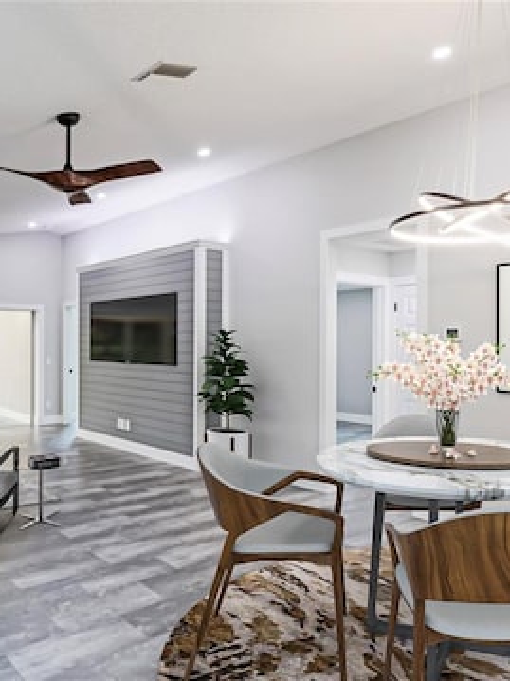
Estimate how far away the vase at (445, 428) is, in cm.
295.7
